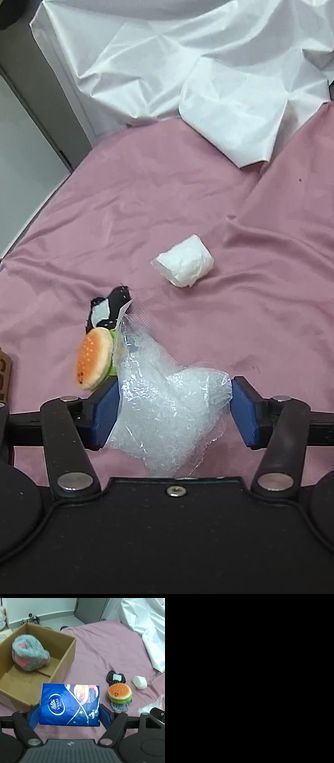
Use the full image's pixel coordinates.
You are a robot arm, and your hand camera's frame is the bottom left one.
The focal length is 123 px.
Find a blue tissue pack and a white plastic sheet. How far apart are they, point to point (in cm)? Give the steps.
Blue tissue pack: at (70, 703), depth ≈ 12.6 cm
White plastic sheet: at (152, 621), depth ≈ 57.5 cm
Difference in the image plane ≈ 62.7 cm
Depth difference = 57.5 - 12.6 = 44.9 cm
Distance = √(difference in the image plane² + depth difference²) = √(62.7² + 44.9²) = 77.1 cm
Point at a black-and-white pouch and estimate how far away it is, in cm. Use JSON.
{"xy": [116, 677], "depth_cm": 32.1}
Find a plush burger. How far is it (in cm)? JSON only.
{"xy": [120, 693], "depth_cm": 26.1}
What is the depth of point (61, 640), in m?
0.30
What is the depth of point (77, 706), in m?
0.13
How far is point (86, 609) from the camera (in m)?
1.35
